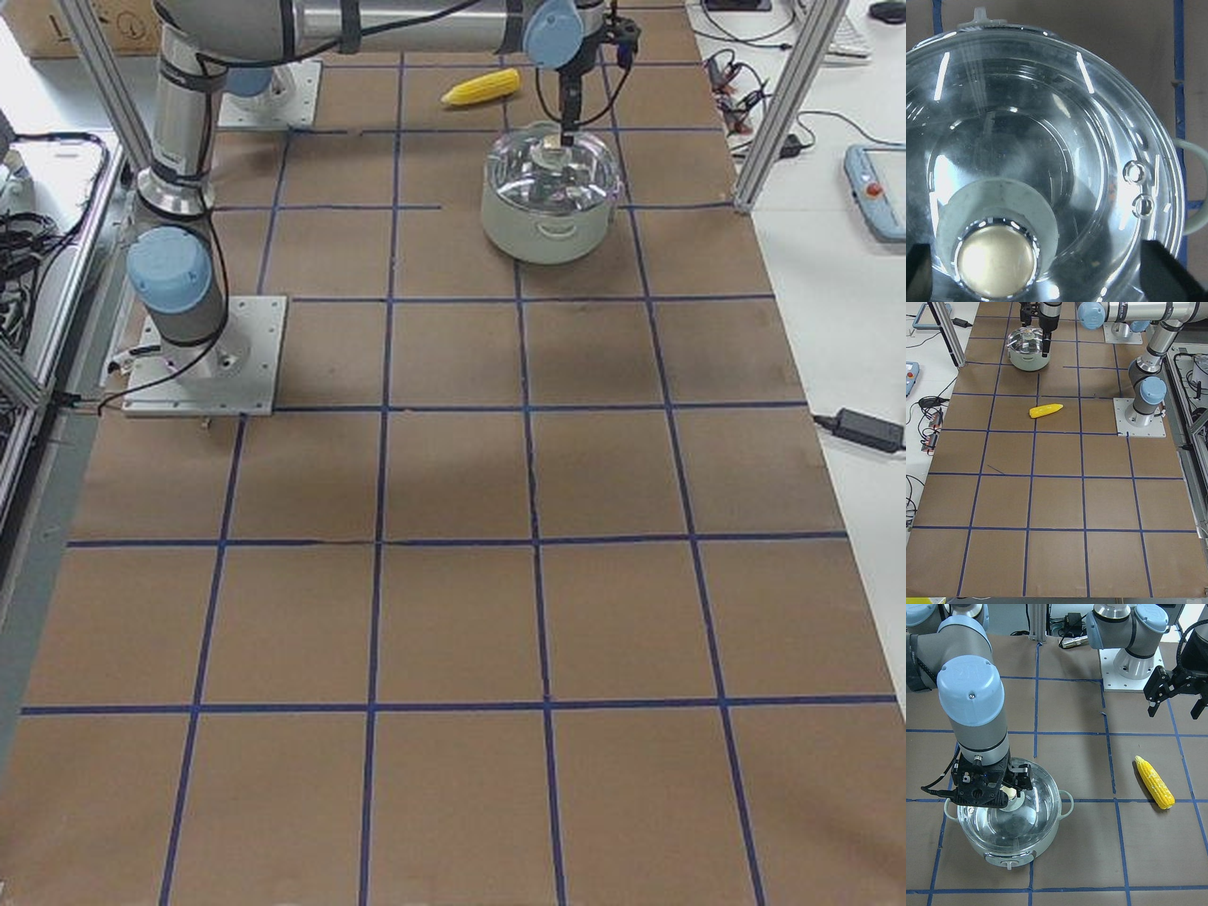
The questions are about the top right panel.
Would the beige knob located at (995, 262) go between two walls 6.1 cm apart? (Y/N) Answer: Y.
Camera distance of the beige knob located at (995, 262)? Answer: It's 165 mm away.
